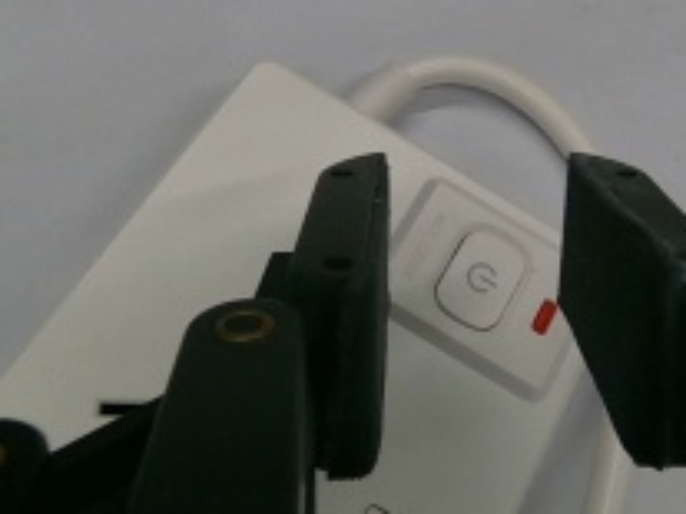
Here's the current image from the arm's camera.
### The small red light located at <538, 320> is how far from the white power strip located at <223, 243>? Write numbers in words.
Six centimetres.

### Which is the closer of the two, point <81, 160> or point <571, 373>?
Point <571, 373>.

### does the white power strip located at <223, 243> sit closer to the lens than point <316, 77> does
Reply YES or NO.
YES.

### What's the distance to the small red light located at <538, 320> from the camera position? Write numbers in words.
Thirteen centimetres.

